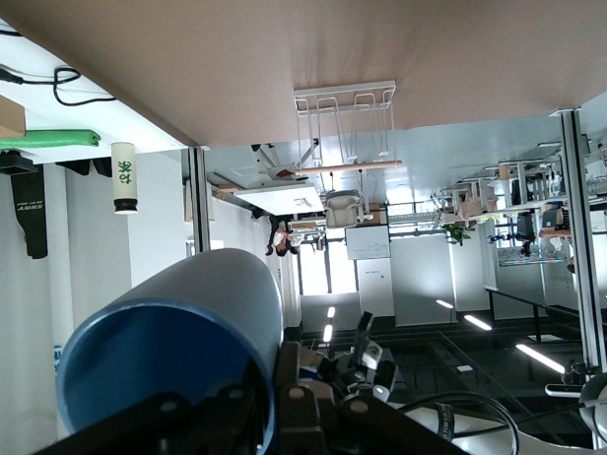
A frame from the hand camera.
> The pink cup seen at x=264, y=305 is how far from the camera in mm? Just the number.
Can't see any pink cup.
> Pixel x=208, y=75 is less than 360 millimeters from camera, true? Answer yes or no.
No.
> rack visible? Answer yes or no.
Yes.
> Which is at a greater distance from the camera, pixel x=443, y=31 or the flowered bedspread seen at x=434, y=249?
Not found.
> At what distance from the camera does pixel x=290, y=206 appear in mm? Just the number.
3033
